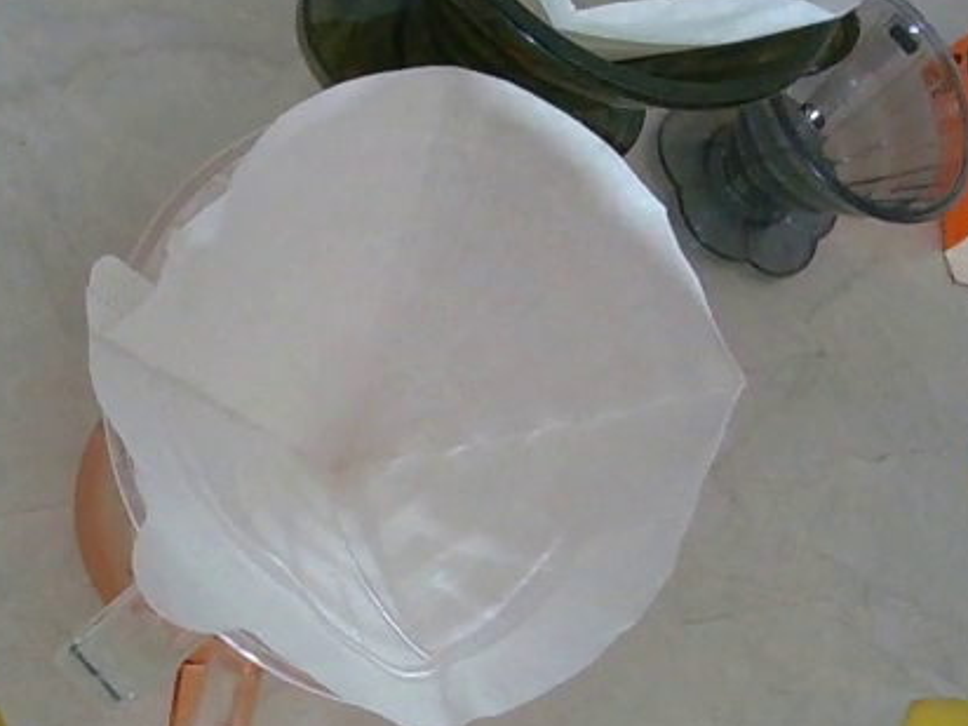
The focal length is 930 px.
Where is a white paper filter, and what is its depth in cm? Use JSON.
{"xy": [419, 388], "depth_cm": 16.9}
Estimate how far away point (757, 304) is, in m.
0.41
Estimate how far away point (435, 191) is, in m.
0.16
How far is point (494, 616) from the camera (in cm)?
15.7
